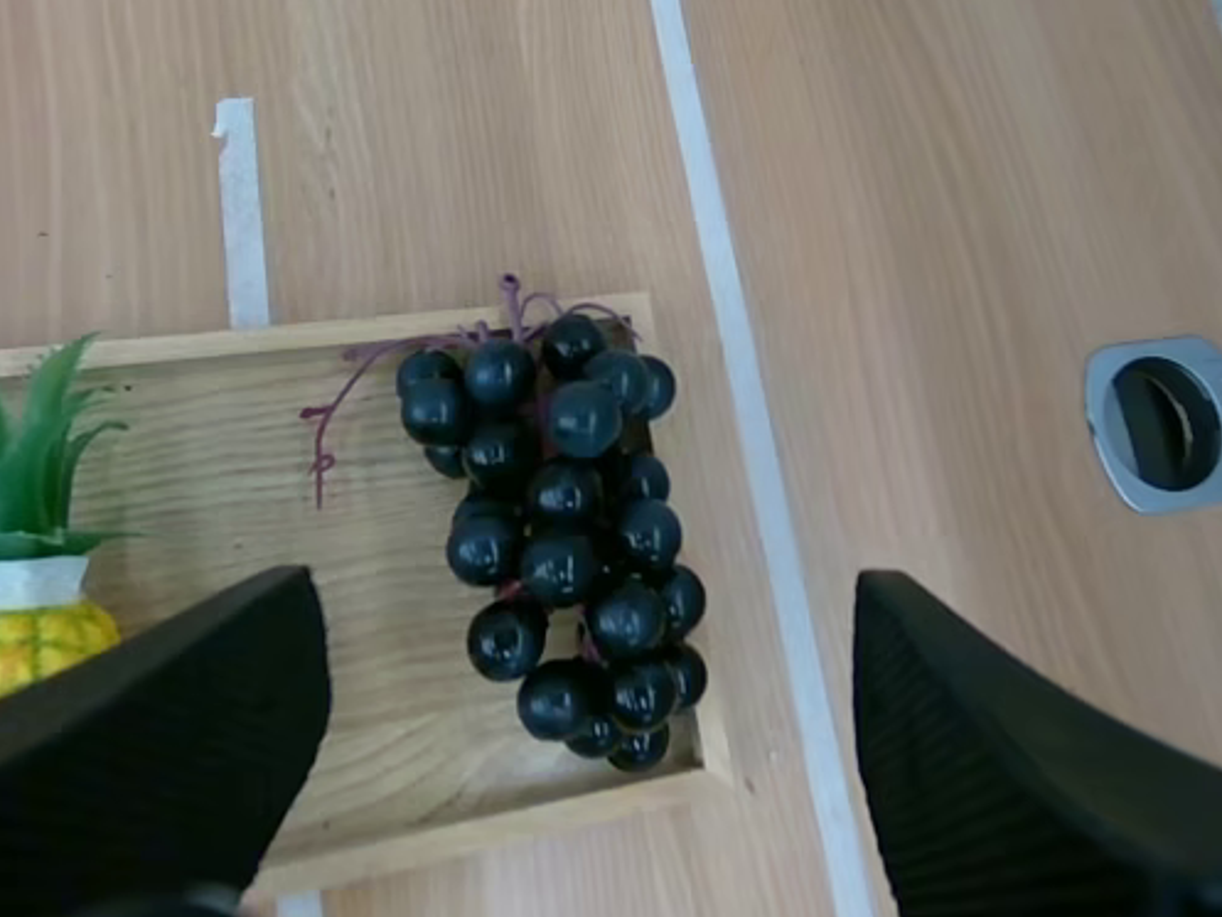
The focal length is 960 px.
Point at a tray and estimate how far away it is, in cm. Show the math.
Location: (431, 775)
Endpoints: (331, 322), (456, 853)
Apparent size = √((456 − 331)² + (853 − 322)²) = 546 px
Actual size ≈ 16.1 cm
Depth = focal length × actual size / apparent size = 960 × 16.1 / 546 = 28.3 cm
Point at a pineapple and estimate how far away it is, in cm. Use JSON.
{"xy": [6, 620], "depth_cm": 22.7}
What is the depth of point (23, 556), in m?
0.23
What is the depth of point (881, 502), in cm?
34.6
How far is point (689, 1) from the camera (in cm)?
38.6
